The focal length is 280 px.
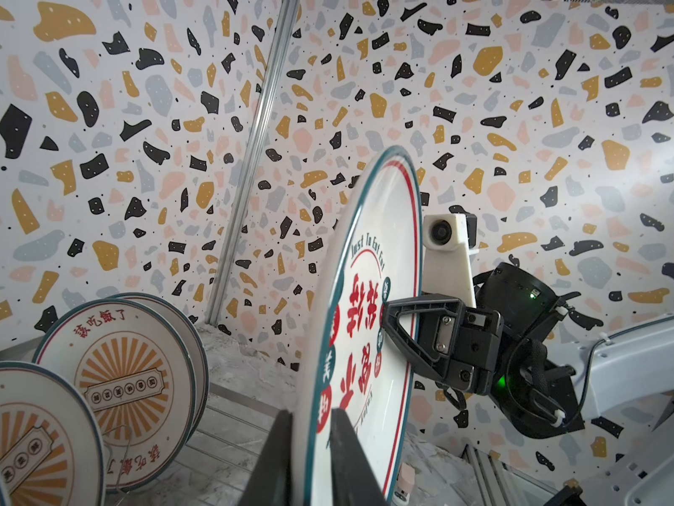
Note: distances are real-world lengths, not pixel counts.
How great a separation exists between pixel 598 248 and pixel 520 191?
0.183 metres

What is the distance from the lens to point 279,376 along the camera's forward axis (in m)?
0.647

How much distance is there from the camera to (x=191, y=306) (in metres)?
0.737

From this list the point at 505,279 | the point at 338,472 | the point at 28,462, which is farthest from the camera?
the point at 505,279

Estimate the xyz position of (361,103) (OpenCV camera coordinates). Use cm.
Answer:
(5.9, -35.7, 75.7)

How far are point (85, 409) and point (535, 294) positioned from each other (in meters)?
0.413

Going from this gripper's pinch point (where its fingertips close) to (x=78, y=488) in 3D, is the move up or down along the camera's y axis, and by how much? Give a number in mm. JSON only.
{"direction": "down", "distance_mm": 113}

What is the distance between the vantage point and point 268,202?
0.799m

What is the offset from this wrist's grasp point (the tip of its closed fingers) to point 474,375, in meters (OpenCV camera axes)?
(0.117, 0.035, 0.140)

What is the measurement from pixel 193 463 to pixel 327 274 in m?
0.442

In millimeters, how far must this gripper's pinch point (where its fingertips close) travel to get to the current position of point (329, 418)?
19

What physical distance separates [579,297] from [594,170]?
25.1 centimetres

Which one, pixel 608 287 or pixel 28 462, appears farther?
pixel 608 287

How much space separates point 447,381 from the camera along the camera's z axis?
0.234 meters

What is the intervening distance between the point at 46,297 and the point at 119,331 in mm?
220

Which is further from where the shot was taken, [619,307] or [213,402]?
[619,307]

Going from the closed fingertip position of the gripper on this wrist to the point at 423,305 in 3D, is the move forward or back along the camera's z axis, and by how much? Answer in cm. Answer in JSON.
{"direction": "forward", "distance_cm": 14.1}

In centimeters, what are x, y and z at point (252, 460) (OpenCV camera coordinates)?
(-13.1, 29.6, 40.9)

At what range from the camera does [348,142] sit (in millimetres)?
762

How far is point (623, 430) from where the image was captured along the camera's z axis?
623 mm

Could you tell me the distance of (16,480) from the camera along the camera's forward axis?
19.0 cm

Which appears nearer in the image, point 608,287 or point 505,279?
point 505,279

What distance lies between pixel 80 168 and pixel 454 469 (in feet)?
2.762

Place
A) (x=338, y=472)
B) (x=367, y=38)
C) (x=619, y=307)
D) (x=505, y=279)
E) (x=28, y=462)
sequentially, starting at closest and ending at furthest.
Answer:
(x=338, y=472)
(x=28, y=462)
(x=505, y=279)
(x=619, y=307)
(x=367, y=38)

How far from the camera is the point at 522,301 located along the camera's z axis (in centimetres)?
29.9

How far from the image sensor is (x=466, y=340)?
9.72 inches

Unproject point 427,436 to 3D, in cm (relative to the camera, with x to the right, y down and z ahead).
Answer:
(22.0, 42.3, 70.2)
